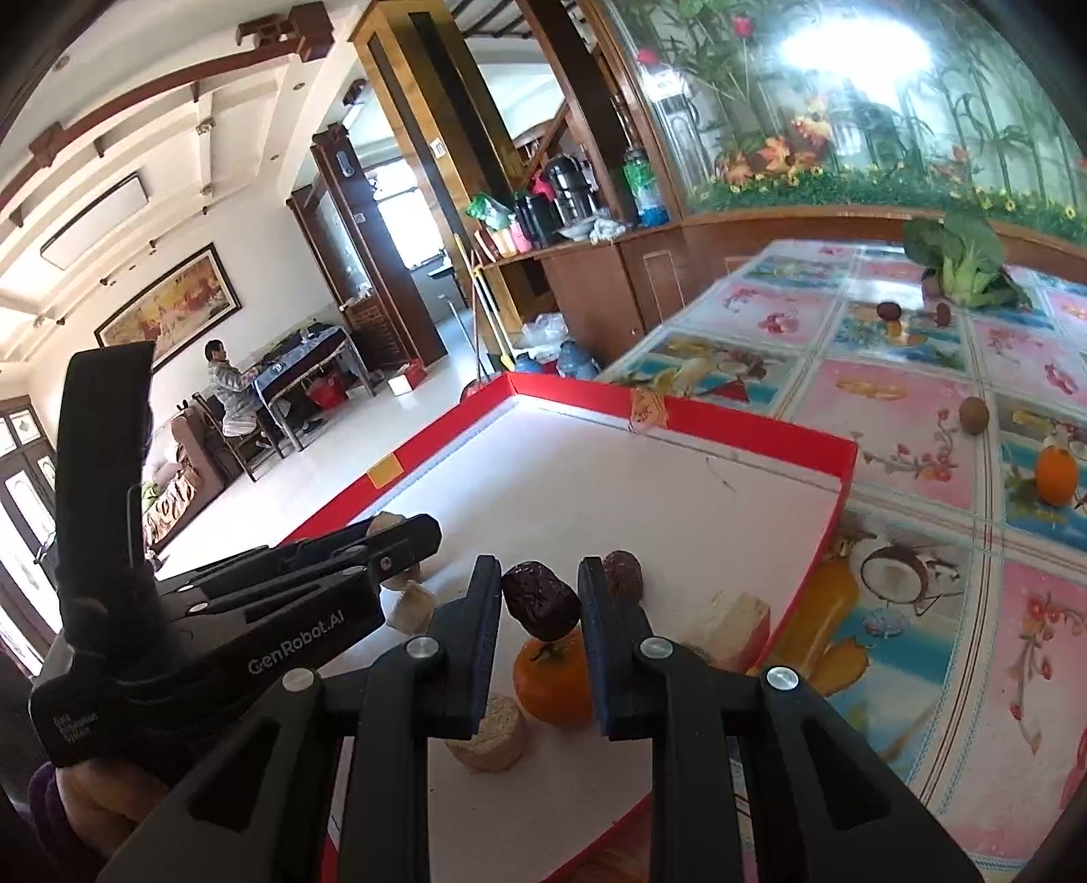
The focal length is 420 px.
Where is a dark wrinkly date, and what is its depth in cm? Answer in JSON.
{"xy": [541, 602], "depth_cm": 11.3}
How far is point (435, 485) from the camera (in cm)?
28.4
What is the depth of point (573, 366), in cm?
164.7
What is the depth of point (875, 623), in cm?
11.1
